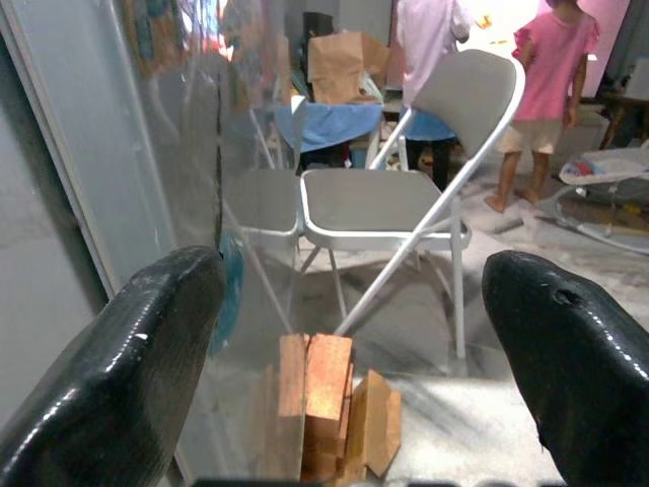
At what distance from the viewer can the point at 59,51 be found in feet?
0.456

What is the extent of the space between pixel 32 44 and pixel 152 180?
0.063 m

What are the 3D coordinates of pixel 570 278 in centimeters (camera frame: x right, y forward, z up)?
(4.6, 7.6, -0.6)

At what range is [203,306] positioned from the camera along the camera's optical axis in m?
0.087

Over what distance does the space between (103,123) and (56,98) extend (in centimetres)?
1.8

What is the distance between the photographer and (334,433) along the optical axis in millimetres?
761

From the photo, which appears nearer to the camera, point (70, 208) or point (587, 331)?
point (587, 331)

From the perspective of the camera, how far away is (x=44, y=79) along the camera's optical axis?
140mm

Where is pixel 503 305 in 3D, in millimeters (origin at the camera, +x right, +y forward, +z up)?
(39, 91, -13)

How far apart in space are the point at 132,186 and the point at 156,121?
3.1cm

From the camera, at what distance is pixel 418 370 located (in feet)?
3.468

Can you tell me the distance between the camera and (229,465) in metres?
0.295

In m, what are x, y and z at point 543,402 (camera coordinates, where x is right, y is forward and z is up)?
(0.042, 0.079, -0.030)

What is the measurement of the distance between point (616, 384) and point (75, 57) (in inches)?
6.93

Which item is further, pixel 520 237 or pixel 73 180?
pixel 520 237

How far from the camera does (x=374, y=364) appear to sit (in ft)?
3.513

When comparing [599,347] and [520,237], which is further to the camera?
[520,237]

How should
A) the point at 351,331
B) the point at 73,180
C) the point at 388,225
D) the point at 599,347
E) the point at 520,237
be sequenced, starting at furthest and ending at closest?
the point at 520,237 → the point at 351,331 → the point at 388,225 → the point at 73,180 → the point at 599,347

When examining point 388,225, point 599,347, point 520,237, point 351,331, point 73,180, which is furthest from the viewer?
point 520,237

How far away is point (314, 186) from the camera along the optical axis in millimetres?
1046

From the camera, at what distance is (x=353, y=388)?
995mm

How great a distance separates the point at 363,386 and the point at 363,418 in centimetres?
9.0

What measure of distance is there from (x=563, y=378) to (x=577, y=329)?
0.40 inches
